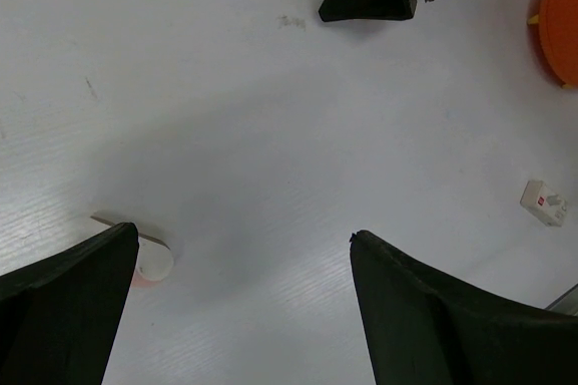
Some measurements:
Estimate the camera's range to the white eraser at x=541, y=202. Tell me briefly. I'd estimate 428 millimetres.
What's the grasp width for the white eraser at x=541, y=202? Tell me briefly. roughly 33 millimetres
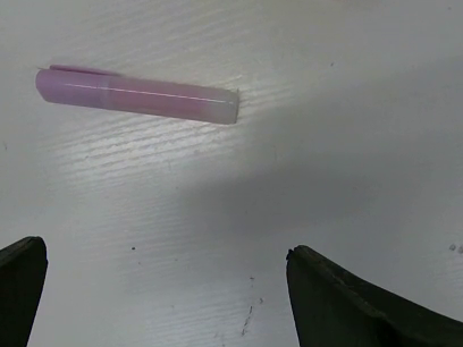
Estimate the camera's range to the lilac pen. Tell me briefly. I'd estimate 258 millimetres.
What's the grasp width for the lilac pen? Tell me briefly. roughly 19 millimetres
